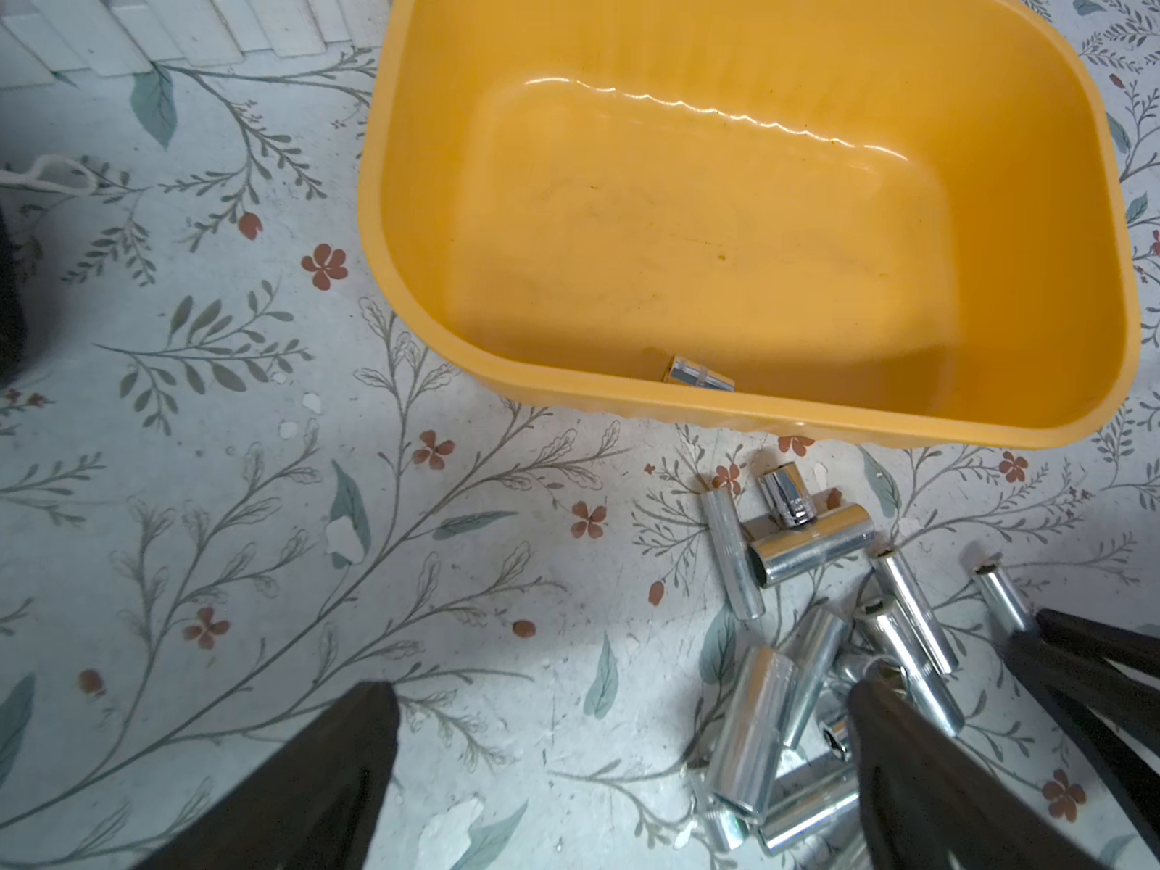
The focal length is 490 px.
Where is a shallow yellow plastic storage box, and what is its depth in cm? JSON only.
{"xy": [808, 194], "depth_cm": 22.0}
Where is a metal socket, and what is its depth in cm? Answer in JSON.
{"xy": [721, 512], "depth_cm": 18.4}
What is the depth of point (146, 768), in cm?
14.9
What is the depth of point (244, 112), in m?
0.19
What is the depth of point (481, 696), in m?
0.17
